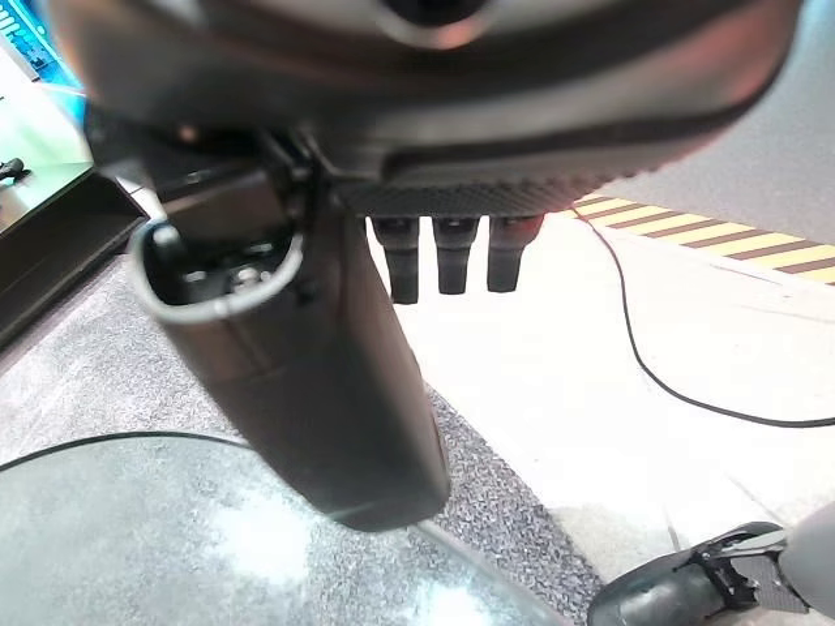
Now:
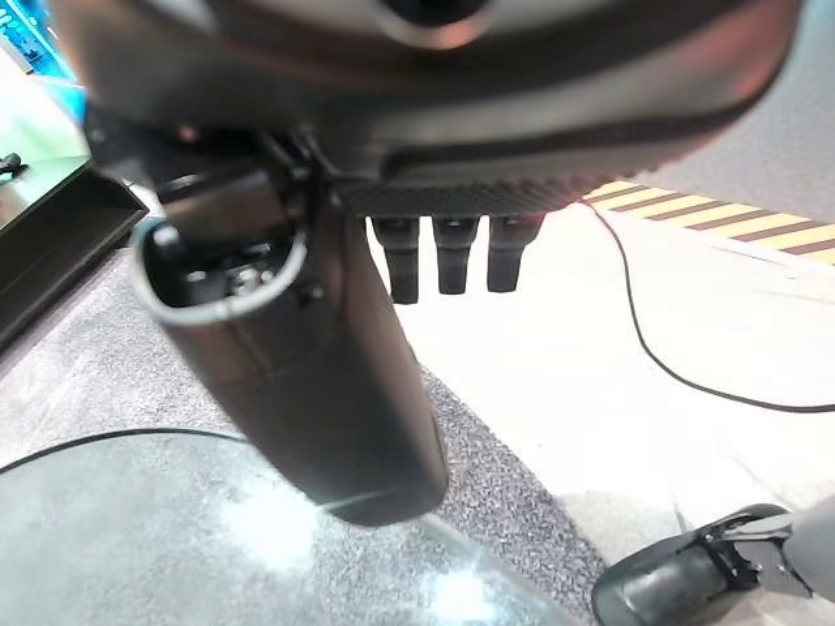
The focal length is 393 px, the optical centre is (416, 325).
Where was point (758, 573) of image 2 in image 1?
[755, 590]
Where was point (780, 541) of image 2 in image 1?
[776, 555]
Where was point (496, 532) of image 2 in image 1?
[491, 548]
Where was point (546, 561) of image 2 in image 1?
[541, 578]
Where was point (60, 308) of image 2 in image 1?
[57, 313]
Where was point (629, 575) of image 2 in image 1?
[626, 594]
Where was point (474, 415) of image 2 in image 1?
[470, 427]
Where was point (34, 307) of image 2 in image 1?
[30, 311]
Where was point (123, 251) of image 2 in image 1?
[122, 257]
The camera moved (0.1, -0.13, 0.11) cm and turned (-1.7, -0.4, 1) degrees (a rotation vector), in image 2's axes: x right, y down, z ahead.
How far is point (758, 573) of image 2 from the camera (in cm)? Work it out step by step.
Match in image 1: (755, 590)
Lens distortion: small
Without the rotation = (755, 590) rotated by (1.7, 0.4, -1) degrees = (758, 569)
Disparity in y = 569 − 573 = -4 px, too small to triangulate
Depth ≈ 36.4 cm
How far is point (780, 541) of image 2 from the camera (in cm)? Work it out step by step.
Match in image 1: (776, 555)
Lens distortion: small
Without the rotation = (776, 555) rotated by (1.7, 0.4, -1) degrees = (779, 535)
Disparity in y = 535 − 541 = -6 px, too small to triangulate
Depth ≈ 31.8 cm
